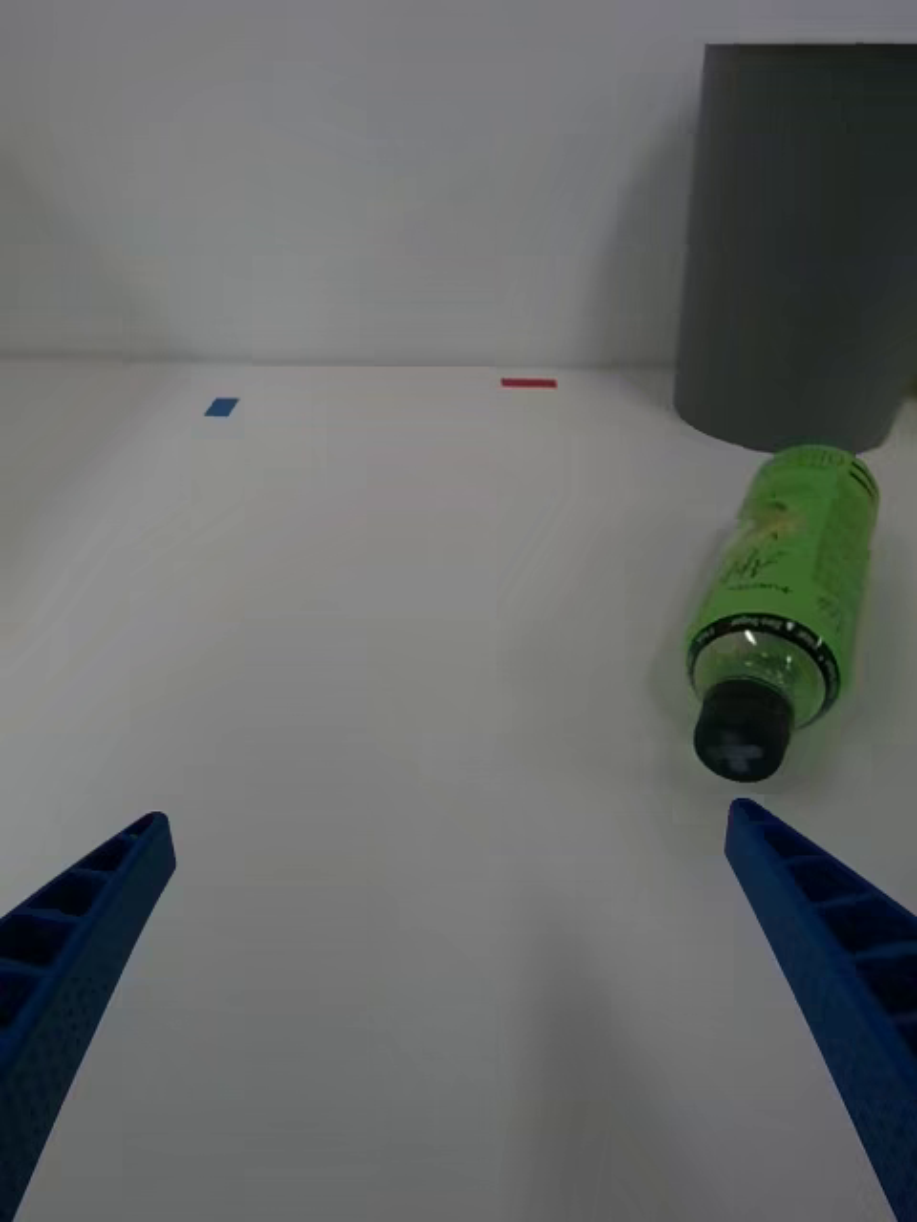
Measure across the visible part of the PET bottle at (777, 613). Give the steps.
True size: about 5.7 cm
Endpoints: (704, 599), (856, 628)
Size in the image = sqrt((856 - 704)^2 + (628 - 599)^2) = 155 px
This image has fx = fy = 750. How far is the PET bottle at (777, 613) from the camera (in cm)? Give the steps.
Depth = focal length * true size / size in the image = 750 * 5.7 / 155 = 27.6 cm
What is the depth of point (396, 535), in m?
0.425
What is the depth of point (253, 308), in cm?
62.7
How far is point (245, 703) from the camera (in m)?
0.315
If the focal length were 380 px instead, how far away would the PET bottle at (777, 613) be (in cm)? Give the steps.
Depth = focal length * true size / size in the image = 380 * 5.7 / 155 = 14.0 cm
